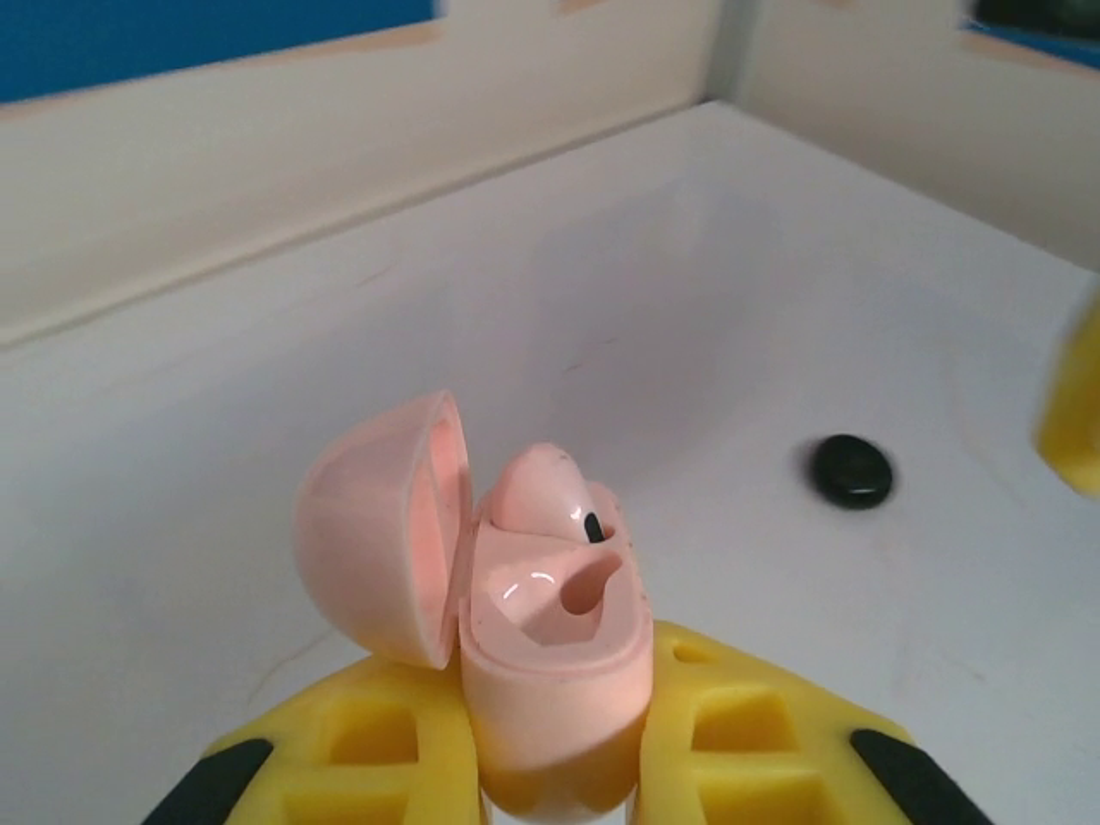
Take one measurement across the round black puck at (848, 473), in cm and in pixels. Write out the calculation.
Physical span ≈ 4.4 cm
Edges: (831, 504), (867, 440)
Apparent span = √((867 - 831)² + (504 - 440)²) = 73 px
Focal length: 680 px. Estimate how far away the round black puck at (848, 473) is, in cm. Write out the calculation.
Distance = focal length · physical span / apparent span = 680 · 4.4 / 73 = 41.0 cm
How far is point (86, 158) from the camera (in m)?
0.42
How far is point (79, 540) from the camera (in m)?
0.34
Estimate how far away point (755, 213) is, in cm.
60.8
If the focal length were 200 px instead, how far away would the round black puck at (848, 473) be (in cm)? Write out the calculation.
Distance = focal length · physical span / apparent span = 200 · 4.4 / 73 = 12.1 cm
